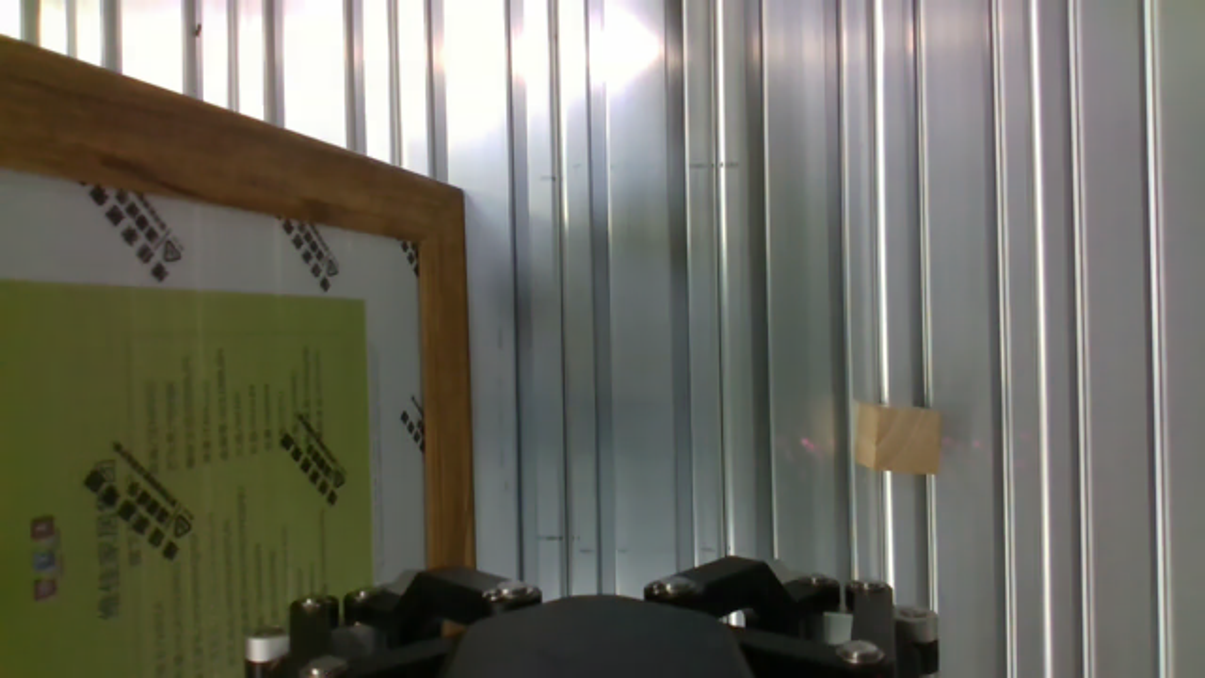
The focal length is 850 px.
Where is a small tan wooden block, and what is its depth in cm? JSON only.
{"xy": [897, 445], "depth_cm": 40.3}
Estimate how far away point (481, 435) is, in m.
0.428
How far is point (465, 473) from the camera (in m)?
0.421
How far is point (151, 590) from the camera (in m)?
0.248
